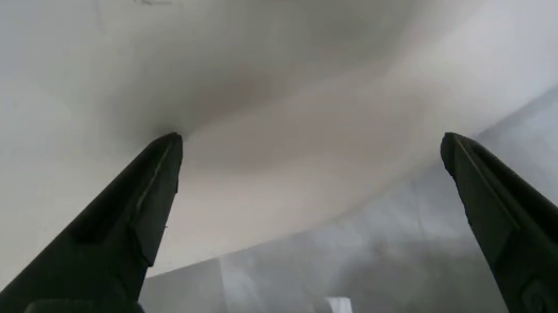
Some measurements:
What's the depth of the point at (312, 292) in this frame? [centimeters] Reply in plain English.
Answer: The point at (312, 292) sits 79 cm from the camera.
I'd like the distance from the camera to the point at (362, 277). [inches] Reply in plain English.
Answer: Measured from the camera, the point at (362, 277) is 28 in away.
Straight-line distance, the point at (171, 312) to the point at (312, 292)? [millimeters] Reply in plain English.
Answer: From the point at (171, 312) to the point at (312, 292) it is 325 mm.
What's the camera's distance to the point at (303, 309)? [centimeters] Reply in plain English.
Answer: Measured from the camera, the point at (303, 309) is 80 cm away.
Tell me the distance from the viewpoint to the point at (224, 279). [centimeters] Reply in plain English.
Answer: The point at (224, 279) is at a depth of 92 cm.
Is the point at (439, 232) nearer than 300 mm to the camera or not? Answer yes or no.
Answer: No
